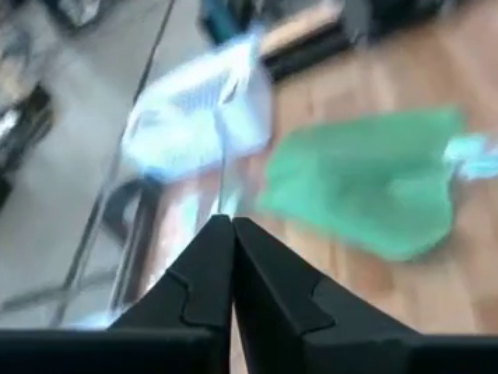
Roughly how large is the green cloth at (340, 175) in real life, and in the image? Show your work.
True size ≈ 19.2 cm
Edge pixels: (266, 168), (449, 187)
Size in the image = √((449 − 266)² + (187 − 168)²) = 184 px
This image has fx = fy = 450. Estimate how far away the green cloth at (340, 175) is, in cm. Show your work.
Depth = focal length × true size ÷ size in the image = 450 × 19.2 ÷ 184 = 47.0 cm
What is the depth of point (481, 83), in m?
0.441
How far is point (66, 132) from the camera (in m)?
3.724
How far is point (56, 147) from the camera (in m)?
3.615
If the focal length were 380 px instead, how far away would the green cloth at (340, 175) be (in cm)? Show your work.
Depth = focal length × true size ÷ size in the image = 380 × 19.2 ÷ 184 = 39.7 cm
